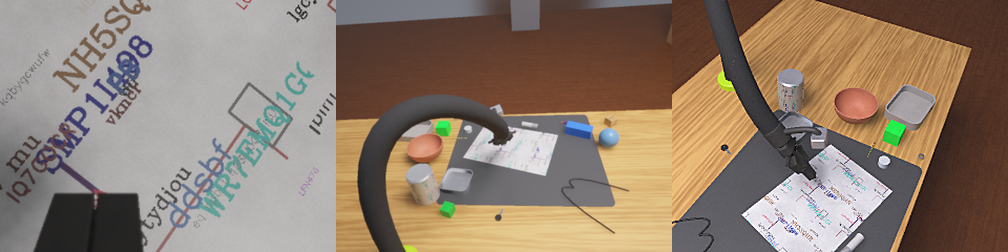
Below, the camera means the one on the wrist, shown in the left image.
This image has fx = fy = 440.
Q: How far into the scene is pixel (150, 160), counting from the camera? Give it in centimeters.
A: ~16.3 cm
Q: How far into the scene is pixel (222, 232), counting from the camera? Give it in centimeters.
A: ~16.7 cm
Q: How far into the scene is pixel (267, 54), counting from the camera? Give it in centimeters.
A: ~17.9 cm
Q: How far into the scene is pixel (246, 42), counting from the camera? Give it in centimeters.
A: ~17.8 cm
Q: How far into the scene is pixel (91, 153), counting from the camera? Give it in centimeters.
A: ~15.7 cm
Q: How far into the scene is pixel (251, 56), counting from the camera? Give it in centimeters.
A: ~17.8 cm
